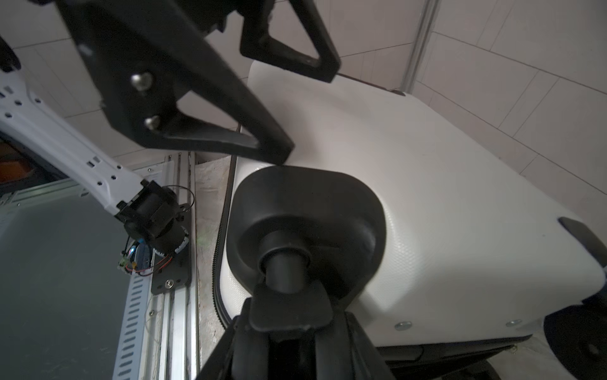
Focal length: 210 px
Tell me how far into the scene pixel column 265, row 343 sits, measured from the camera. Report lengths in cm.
About 6.8 cm.
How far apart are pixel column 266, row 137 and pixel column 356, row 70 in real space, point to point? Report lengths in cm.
About 68.3 cm, straight-line.
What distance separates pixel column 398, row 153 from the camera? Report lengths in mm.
Somewhere near 149 mm.
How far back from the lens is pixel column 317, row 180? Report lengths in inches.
Looks like 4.2 in.
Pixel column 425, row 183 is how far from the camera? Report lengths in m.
Pixel column 425, row 183 sits about 0.131 m away.
